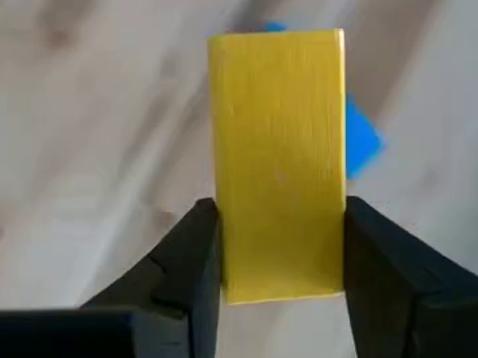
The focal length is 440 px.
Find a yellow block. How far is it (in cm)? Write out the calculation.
Pixel: (278, 154)
Edge pixels: (275, 31), (290, 299)
Span in the image = sqrt((290 - 275)^2 + (299 - 31)^2) = 268 px
Physical span ≈ 5.8 cm
Distance = focal length * physical span / span in the image = 440 * 5.8 / 268 = 9.5 cm
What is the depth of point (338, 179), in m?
0.094
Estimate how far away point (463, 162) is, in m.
0.232
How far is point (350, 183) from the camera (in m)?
0.220
